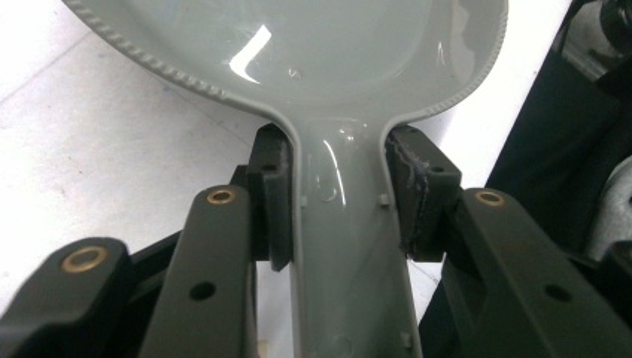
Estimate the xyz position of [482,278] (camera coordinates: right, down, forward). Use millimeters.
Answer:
(34, 20, 65)

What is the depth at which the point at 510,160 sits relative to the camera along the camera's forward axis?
0.30 meters

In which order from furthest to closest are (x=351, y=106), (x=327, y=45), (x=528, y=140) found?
(x=528, y=140) > (x=327, y=45) > (x=351, y=106)

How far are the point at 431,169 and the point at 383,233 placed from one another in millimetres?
23

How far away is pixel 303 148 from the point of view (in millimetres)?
100

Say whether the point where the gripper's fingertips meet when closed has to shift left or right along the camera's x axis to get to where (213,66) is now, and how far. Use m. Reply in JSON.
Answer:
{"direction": "left", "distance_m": 0.043}

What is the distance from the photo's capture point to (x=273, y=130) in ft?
0.35

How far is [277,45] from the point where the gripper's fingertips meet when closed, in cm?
6.2

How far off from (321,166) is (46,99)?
12.5 centimetres

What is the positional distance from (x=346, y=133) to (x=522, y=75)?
0.527ft

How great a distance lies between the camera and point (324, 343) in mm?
81

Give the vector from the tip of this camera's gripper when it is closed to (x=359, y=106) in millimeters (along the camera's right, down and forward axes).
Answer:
(12, -23, 15)

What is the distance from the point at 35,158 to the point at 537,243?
171 millimetres

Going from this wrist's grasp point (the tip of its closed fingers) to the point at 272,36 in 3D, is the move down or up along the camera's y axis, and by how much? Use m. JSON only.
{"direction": "up", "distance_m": 0.055}

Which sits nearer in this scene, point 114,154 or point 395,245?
point 395,245

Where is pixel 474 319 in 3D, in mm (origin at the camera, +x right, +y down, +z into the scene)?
(35, 31, 70)

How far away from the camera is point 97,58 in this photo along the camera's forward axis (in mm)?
145

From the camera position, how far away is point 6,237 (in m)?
0.12

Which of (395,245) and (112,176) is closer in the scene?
(395,245)

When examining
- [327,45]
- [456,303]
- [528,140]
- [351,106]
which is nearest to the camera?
[456,303]

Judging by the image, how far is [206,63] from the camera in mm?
119

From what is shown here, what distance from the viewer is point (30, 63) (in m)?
0.14

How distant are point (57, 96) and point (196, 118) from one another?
2.25 inches

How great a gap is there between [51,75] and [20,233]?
6.8 cm

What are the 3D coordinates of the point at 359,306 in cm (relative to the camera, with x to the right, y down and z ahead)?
(1.1, 3.3, 8.5)

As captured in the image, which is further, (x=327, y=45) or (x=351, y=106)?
(x=327, y=45)

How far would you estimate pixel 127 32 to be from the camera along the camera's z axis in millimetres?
93
